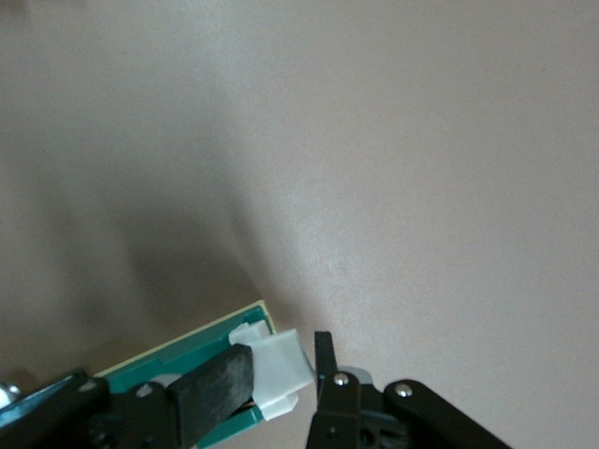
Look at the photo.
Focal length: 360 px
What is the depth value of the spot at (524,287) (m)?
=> 0.222 m, roughly.
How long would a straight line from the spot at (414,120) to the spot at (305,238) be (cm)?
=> Close to 9.7 cm.
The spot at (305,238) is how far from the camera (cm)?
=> I'd say 20.7 cm.
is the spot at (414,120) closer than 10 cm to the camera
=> no
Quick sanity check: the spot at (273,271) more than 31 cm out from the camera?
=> no
